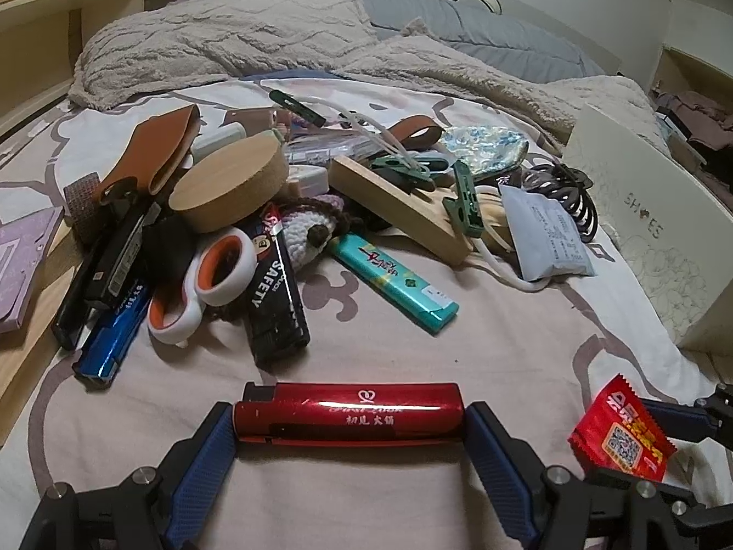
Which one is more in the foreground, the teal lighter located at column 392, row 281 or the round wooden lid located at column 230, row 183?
the round wooden lid
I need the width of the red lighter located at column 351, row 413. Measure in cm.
roughly 2.2 cm
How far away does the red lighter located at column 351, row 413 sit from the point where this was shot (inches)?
roughly 4.3 in
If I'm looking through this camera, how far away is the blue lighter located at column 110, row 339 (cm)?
roughly 12.2 cm
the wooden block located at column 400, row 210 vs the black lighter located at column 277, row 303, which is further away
the wooden block
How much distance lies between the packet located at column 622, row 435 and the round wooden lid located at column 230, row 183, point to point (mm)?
roughly 223 mm
